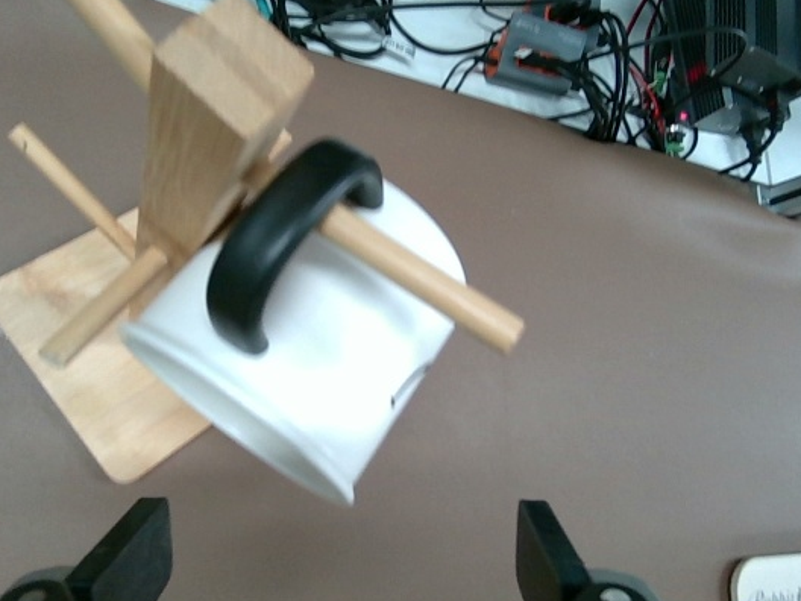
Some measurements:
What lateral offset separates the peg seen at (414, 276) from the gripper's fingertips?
0.7 inches right
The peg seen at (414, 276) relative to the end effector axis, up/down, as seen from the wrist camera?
2.8 inches up
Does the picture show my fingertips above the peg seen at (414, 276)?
no
